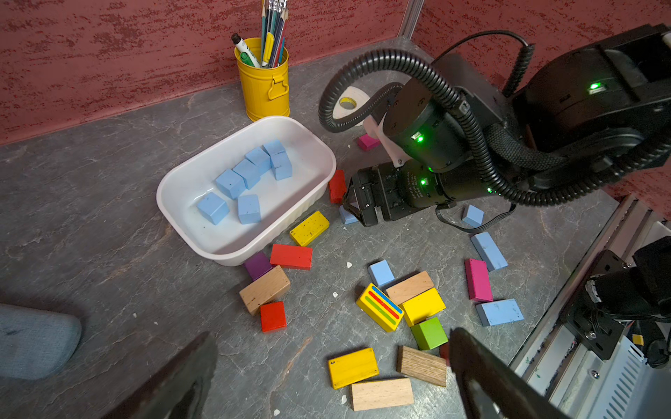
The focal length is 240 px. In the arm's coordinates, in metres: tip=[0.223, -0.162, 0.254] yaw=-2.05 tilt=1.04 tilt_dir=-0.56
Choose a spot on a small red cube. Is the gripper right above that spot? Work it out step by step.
Small red cube: pixel (273, 317)
Spot straight below the gripper: (308, 359)
Error right in the picture ~ -0.046 m
Error up in the picture ~ 0.041 m
Picture right, in the arm's axes = (cos(yaw), sin(yaw)) = (cos(-2.05), sin(-2.05)) = (-0.461, -0.887)
Picture up, in the arm's axes = (-sin(yaw), cos(yaw)) = (0.887, -0.461)
Move = error right * picture right + error up * picture up = -0.046 * (-0.461, -0.887) + 0.041 * (0.887, -0.461) = (0.058, 0.022) m
Goal = tip + move = (0.223, -0.162) + (0.058, 0.022) = (0.281, -0.140) m
Distance to move = sqrt(0.058**2 + 0.022**2) = 0.062 m
Lined up (within 0.02 m)? 0.062 >= 0.02, so no
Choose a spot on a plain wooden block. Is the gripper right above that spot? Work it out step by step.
Plain wooden block: pixel (385, 393)
Spot straight below the gripper: (308, 359)
Error right in the picture ~ 0.094 m
Error up in the picture ~ -0.033 m
Picture right, in the arm's axes = (cos(yaw), sin(yaw)) = (cos(-2.05), sin(-2.05)) = (-0.461, -0.887)
Picture up, in the arm's axes = (-sin(yaw), cos(yaw)) = (0.887, -0.461)
Move = error right * picture right + error up * picture up = 0.094 * (-0.461, -0.887) + (-0.033) * (0.887, -0.461) = (-0.073, -0.068) m
Goal = tip + move = (0.223, -0.162) + (-0.073, -0.068) = (0.150, -0.230) m
Distance to move = sqrt((-0.073)**2 + (-0.068)**2) = 0.100 m
Lined up (within 0.02 m)? 0.100 >= 0.02, so no
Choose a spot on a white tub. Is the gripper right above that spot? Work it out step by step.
White tub: pixel (229, 242)
Spot straight below the gripper: (308, 359)
Error right in the picture ~ -0.127 m
Error up in the picture ~ 0.143 m
Picture right, in the arm's axes = (cos(yaw), sin(yaw)) = (cos(-2.05), sin(-2.05)) = (-0.461, -0.887)
Picture up, in the arm's axes = (-sin(yaw), cos(yaw)) = (0.887, -0.461)
Move = error right * picture right + error up * picture up = -0.127 * (-0.461, -0.887) + 0.143 * (0.887, -0.461) = (0.185, 0.047) m
Goal = tip + move = (0.223, -0.162) + (0.185, 0.047) = (0.408, -0.115) m
Distance to move = sqrt(0.185**2 + 0.047**2) = 0.191 m
Lined up (within 0.02 m)? 0.191 >= 0.02, so no
